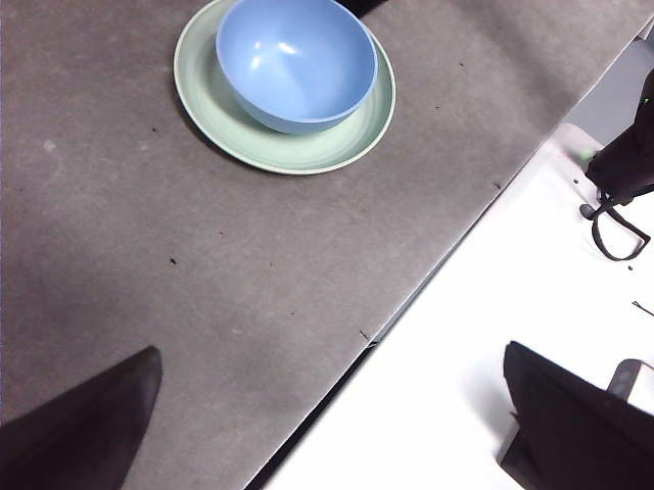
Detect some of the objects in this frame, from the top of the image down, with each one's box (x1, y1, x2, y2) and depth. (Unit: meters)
- blue bowl: [216, 0, 378, 134]; 0.457 m
- green plate: [174, 0, 395, 175]; 0.410 m

